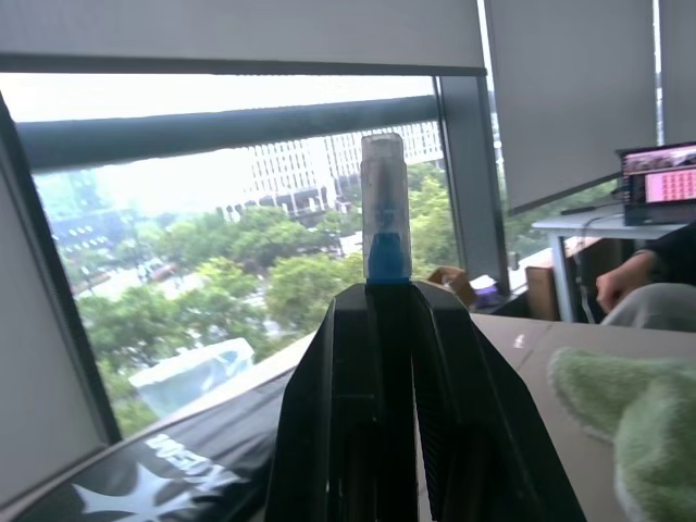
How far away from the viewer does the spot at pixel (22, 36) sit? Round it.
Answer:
26 in
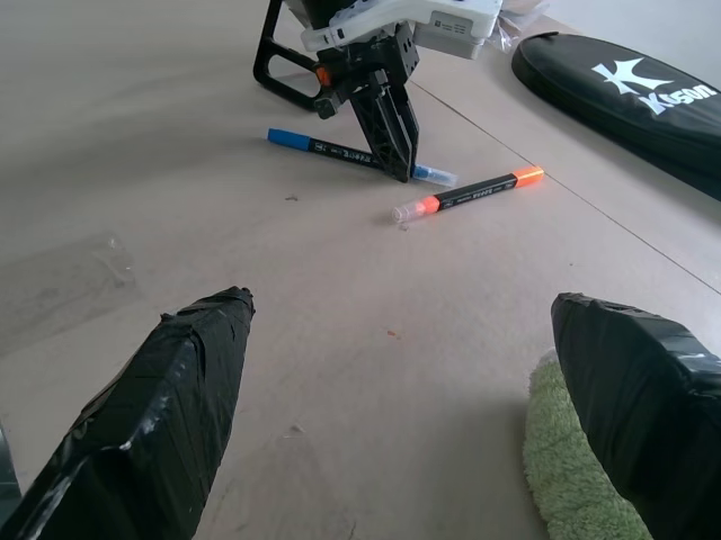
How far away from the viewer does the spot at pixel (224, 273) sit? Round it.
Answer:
9 in
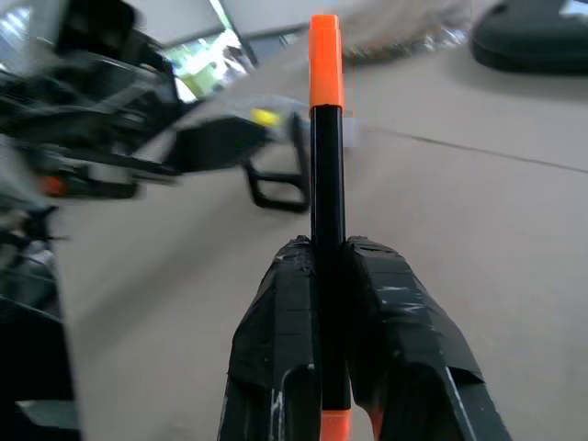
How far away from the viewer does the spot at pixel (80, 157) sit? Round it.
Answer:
6 in
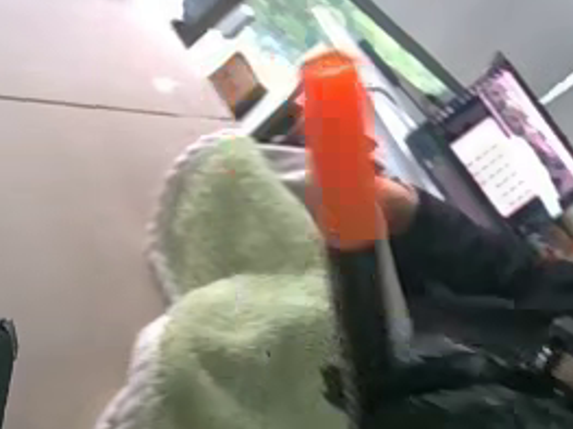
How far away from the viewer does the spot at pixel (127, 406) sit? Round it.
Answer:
12 in
